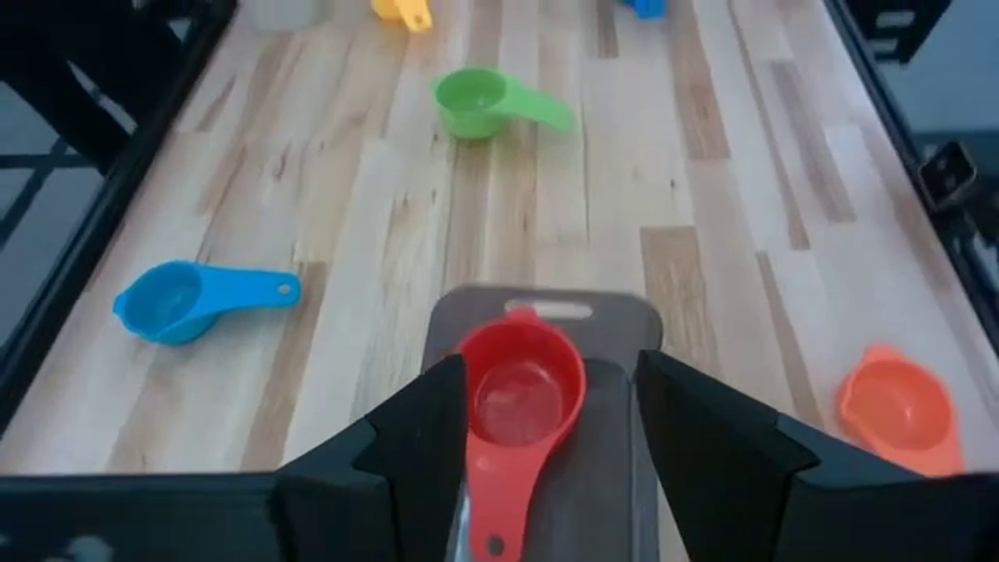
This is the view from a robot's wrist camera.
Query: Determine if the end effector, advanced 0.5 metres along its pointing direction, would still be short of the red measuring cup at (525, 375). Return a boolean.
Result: false
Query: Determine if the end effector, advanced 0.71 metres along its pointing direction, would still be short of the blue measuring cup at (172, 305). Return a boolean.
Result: false
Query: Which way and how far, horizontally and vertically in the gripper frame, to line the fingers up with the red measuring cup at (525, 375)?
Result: The sideways and vertical offset from the gripper's axis to the red measuring cup at (525, 375) is 0.1 inches right and 4.9 inches down.
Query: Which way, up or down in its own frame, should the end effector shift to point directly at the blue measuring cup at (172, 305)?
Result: For pointing at the blue measuring cup at (172, 305), the required vertical shift in the end effector's frame is down.
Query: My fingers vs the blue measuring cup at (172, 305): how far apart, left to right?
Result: I need to move sideways to line up with the blue measuring cup at (172, 305), and the move is 11.3 inches left.
